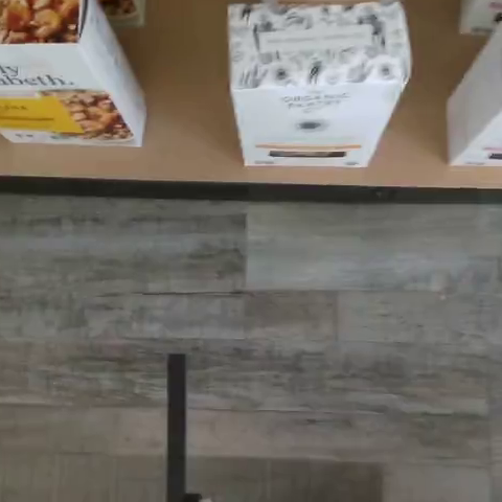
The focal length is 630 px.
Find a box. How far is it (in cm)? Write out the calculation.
Position in the image: (320, 72)
Edge pixels: (230, 86), (405, 84)
Apparent span = √((405 − 230)² + (86 − 84)²) = 175 px
True span ≈ 12.0 cm
Depth = focal length × true span ÷ apparent span = 630 × 12.0 ÷ 175 = 43.2 cm
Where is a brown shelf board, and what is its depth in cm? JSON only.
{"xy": [176, 52], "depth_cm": 63.8}
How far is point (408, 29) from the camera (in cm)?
63.3
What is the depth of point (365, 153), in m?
0.570
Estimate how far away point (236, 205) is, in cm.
68.7
